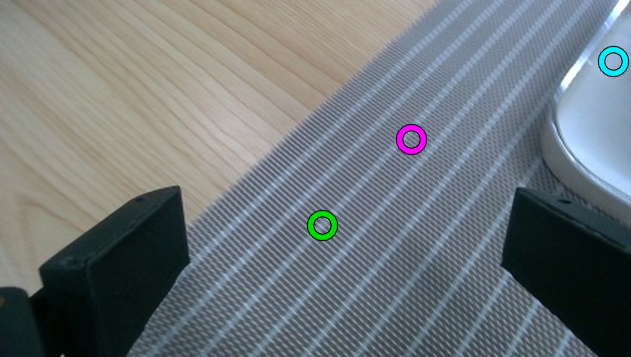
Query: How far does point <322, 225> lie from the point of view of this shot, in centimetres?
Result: 12.6 cm
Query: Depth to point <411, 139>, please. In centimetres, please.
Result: 14.4 cm
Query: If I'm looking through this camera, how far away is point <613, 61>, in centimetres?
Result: 16.4 cm
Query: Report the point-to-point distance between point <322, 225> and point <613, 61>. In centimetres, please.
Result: 17.2 cm
